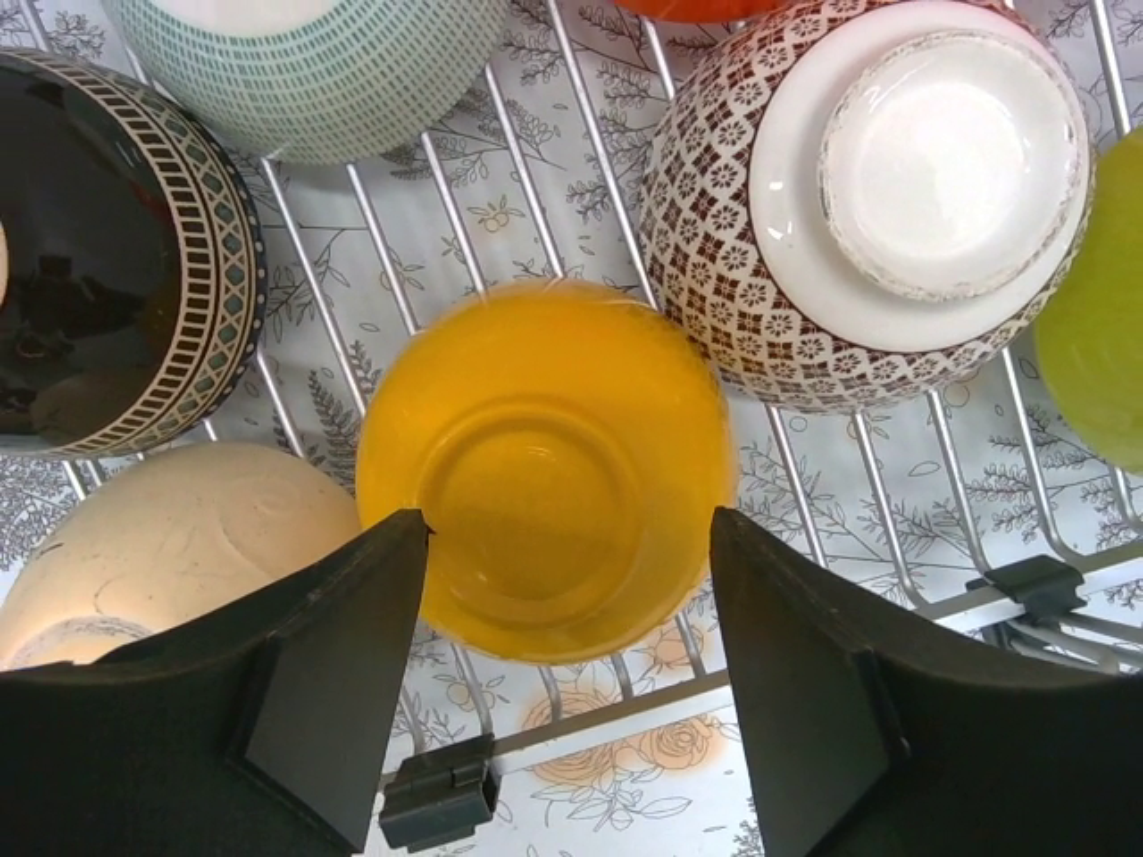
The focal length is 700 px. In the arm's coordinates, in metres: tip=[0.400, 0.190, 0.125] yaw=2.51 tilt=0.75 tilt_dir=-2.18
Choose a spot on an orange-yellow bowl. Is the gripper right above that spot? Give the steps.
Orange-yellow bowl: at (554, 427)
Where the gripper would land: (566, 520)
Gap right in the picture ~ -0.003 m
Gap up in the picture ~ 0.020 m
Picture right, in the arm's axes = (cos(yaw), sin(yaw)) = (cos(2.51), sin(2.51)) = (-0.807, 0.590)
Picture up, in the arm's axes = (-sin(yaw), cos(yaw)) = (-0.590, -0.807)
Move = gap right * picture right + gap up * picture up = -0.003 * (-0.807, 0.590) + 0.020 * (-0.590, -0.807) = (-0.009, -0.018) m
New position = tip + move = (0.400, 0.190) + (-0.009, -0.018) = (0.391, 0.172) m
Length of the move = sqrt((-0.009)**2 + (-0.018)**2) = 0.02012 m
Lined up (within 0.02 m)? 0.02012 >= 0.02, so no
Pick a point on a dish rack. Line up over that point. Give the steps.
Dish rack: at (652, 709)
Where the gripper would land: (566, 520)
Gap right in the picture ~ 0.023 m
Gap up in the picture ~ -0.065 m
Picture right, in the arm's axes = (cos(yaw), sin(yaw)) = (cos(2.51), sin(2.51)) = (-0.807, 0.590)
Picture up, in the arm's axes = (-sin(yaw), cos(yaw)) = (-0.590, -0.807)
Move = gap right * picture right + gap up * picture up = 0.023 * (-0.807, 0.590) + (-0.065) * (-0.590, -0.807) = (0.020, 0.066) m
New position = tip + move = (0.400, 0.190) + (0.020, 0.066) = (0.420, 0.256) m
Length of the move = sqrt(0.020**2 + 0.066**2) = 0.069 m
Lined up already (within 0.02 m)? 0.069 >= 0.02, so no
